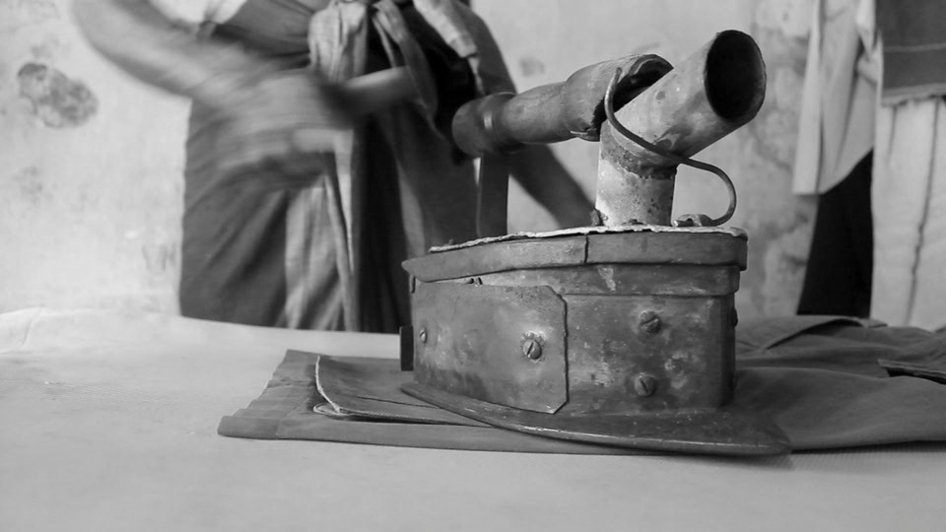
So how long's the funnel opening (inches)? 1.9
